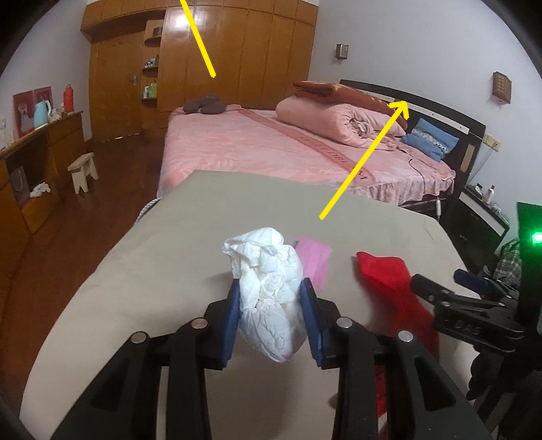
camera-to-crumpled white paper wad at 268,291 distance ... 4.2 in.
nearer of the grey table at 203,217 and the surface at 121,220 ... The grey table at 203,217.
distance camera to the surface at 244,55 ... 84.5 in.
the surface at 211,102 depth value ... 57.0 in.
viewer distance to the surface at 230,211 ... 11.6 in.
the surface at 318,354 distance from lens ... 2.6 in.
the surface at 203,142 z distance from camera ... 28.3 in.
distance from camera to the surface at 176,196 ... 12.3 in.
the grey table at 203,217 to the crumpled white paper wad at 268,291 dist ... 7.9 in.
